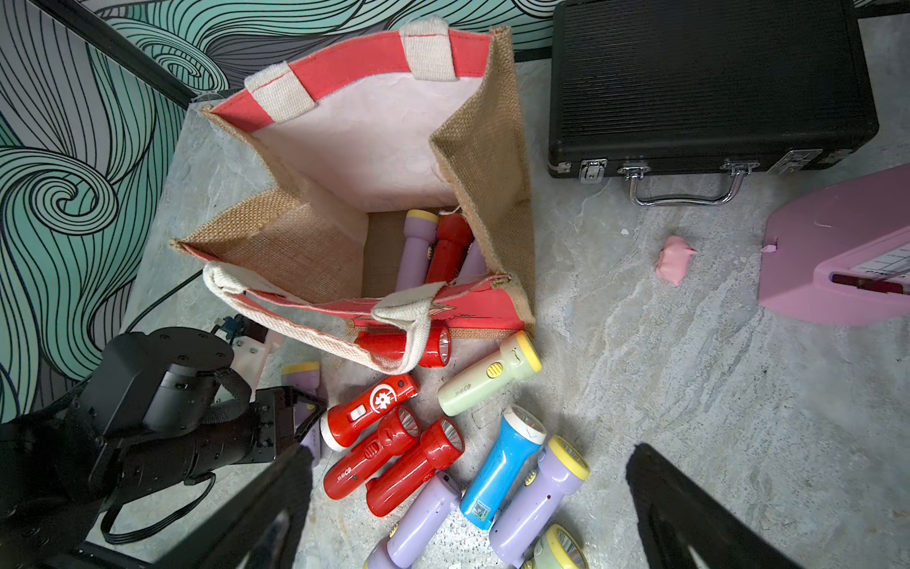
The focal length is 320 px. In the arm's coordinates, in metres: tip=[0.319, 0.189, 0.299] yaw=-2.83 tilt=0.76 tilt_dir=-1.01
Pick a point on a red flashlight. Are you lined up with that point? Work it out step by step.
Red flashlight: at (434, 455)
Spot straight below the gripper: (521, 400)
Offset right in the picture: about -0.093 m
Offset up in the picture: about -0.053 m
Picture right, in the arm's axes = (cos(yaw), sin(yaw)) = (cos(-2.83), sin(-2.83)) = (-0.952, -0.307)
Picture up, in the arm's axes = (-sin(yaw), cos(yaw)) = (0.307, -0.952)
Move = offset right * picture right + offset up * picture up = -0.093 * (-0.952, -0.307) + (-0.053) * (0.307, -0.952) = (0.072, 0.079) m
Target = tip + move = (0.319, 0.189) + (0.072, 0.079) = (0.391, 0.268) m
Length of the move = sqrt(0.072^2 + 0.079^2) = 0.107 m
Lined up (within 0.02 m)? 0.107 >= 0.02, so no
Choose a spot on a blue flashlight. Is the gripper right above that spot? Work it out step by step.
Blue flashlight: at (523, 433)
Spot straight below the gripper: (521, 400)
Offset right in the picture: about 0.004 m
Offset up in the picture: about -0.027 m
Picture right, in the arm's axes = (cos(yaw), sin(yaw)) = (cos(-2.83), sin(-2.83)) = (-0.952, -0.307)
Picture up, in the arm's axes = (-sin(yaw), cos(yaw)) = (0.307, -0.952)
Move = offset right * picture right + offset up * picture up = 0.004 * (-0.952, -0.307) + (-0.027) * (0.307, -0.952) = (-0.012, 0.024) m
Target = tip + move = (0.319, 0.189) + (-0.012, 0.024) = (0.307, 0.213) m
Length of the move = sqrt((-0.012)^2 + 0.024^2) = 0.027 m
Lined up (within 0.02 m)? 0.027 >= 0.02, so no
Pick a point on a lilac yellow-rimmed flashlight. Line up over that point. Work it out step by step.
Lilac yellow-rimmed flashlight: at (557, 479)
Spot straight below the gripper: (521, 400)
Offset right in the picture: about 0.035 m
Offset up in the picture: about -0.066 m
Picture right, in the arm's axes = (cos(yaw), sin(yaw)) = (cos(-2.83), sin(-2.83)) = (-0.952, -0.307)
Picture up, in the arm's axes = (-sin(yaw), cos(yaw)) = (0.307, -0.952)
Move = offset right * picture right + offset up * picture up = 0.035 * (-0.952, -0.307) + (-0.066) * (0.307, -0.952) = (-0.054, 0.052) m
Target = tip + move = (0.319, 0.189) + (-0.054, 0.052) = (0.265, 0.241) m
Length of the move = sqrt((-0.054)^2 + 0.052^2) = 0.075 m
Lined up before the move (within 0.02 m)? 0.075 >= 0.02, so no
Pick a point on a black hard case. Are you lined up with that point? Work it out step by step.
Black hard case: at (690, 84)
Spot straight below the gripper: (521, 400)
Offset right in the picture: about 0.200 m
Offset up in the picture: about 0.315 m
Picture right, in the arm's axes = (cos(yaw), sin(yaw)) = (cos(-2.83), sin(-2.83)) = (-0.952, -0.307)
Picture up, in the arm's axes = (-sin(yaw), cos(yaw)) = (0.307, -0.952)
Move = offset right * picture right + offset up * picture up = 0.200 * (-0.952, -0.307) + 0.315 * (0.307, -0.952) = (-0.094, -0.361) m
Target = tip + move = (0.319, 0.189) + (-0.094, -0.361) = (0.225, -0.172) m
Length of the move = sqrt((-0.094)^2 + (-0.361)^2) = 0.373 m
Lined up (within 0.02 m)? 0.373 >= 0.02, so no
